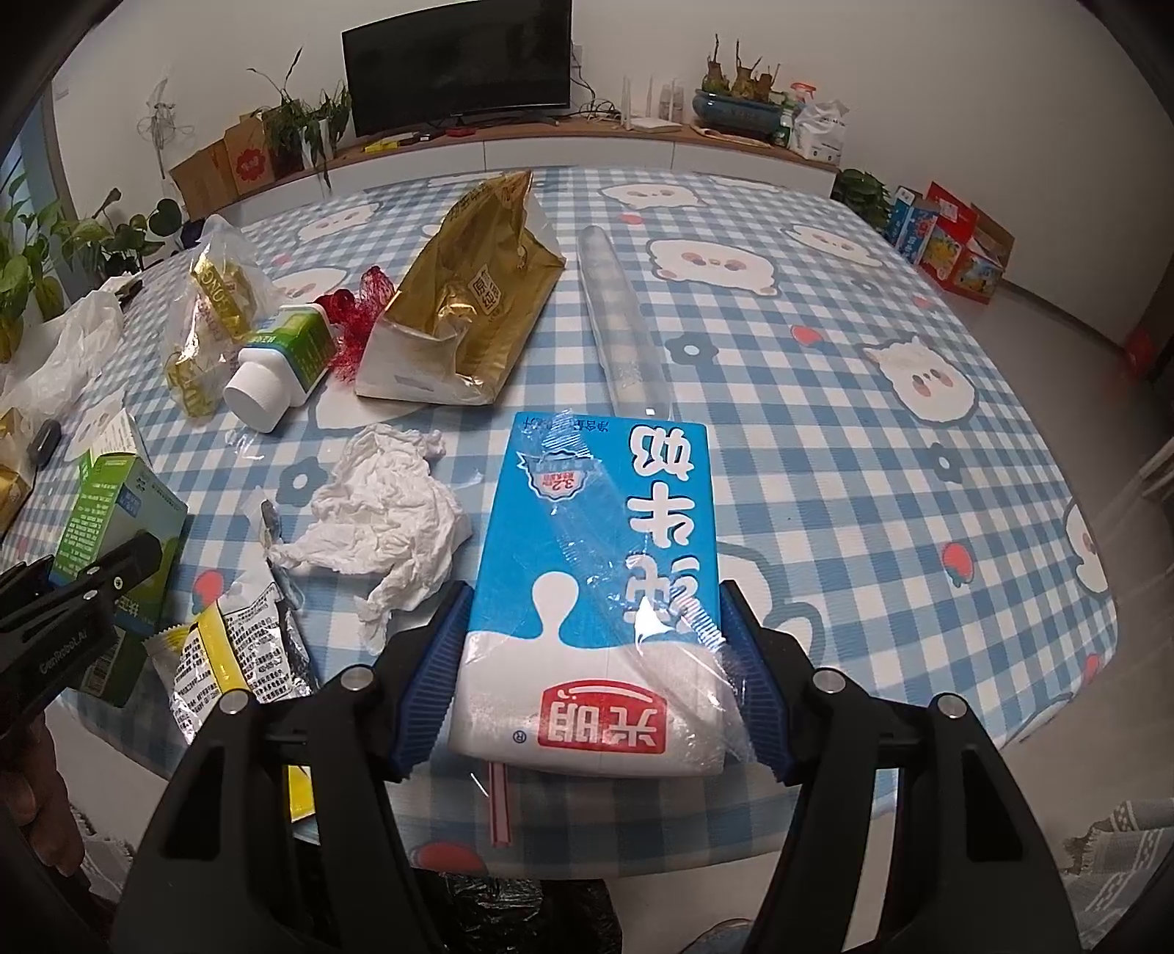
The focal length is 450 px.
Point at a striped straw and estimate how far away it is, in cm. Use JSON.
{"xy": [500, 800], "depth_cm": 8.5}
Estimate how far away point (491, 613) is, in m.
0.107
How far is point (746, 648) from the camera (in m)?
0.091
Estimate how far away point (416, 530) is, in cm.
13.8
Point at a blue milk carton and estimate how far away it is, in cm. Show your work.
Pixel: (597, 586)
Edges: (470, 619), (719, 583)
Apparent size = √((719 − 470)² + (619 − 583)²) = 252 px
Physical size ≈ 6.4 cm
Distance = focal length × physical size / apparent size = 450 × 6.4 / 252 = 11.4 cm
